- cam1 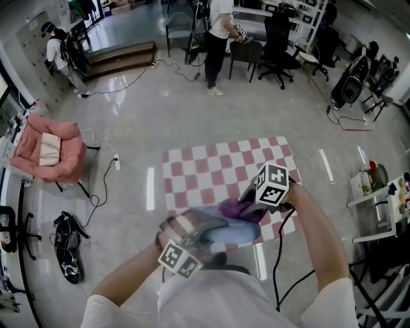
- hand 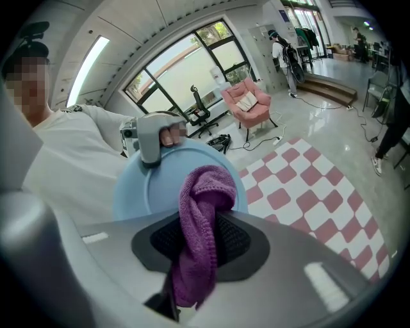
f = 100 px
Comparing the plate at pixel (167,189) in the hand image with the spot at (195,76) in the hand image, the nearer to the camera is the plate at pixel (167,189) in the hand image.
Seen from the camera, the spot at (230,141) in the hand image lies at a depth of 2.0 meters.
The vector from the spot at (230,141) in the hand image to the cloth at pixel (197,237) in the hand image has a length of 2.0 meters.
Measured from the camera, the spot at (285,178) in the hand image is 0.3 meters away.
